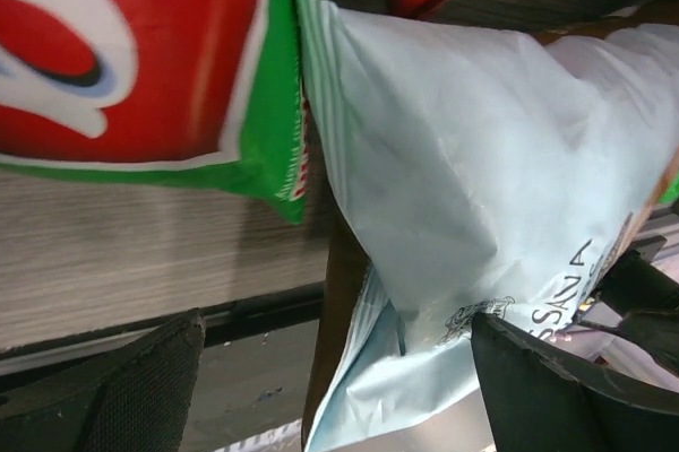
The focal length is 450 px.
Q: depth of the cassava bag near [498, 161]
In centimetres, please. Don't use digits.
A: ten centimetres
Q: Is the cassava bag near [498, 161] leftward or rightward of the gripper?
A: right
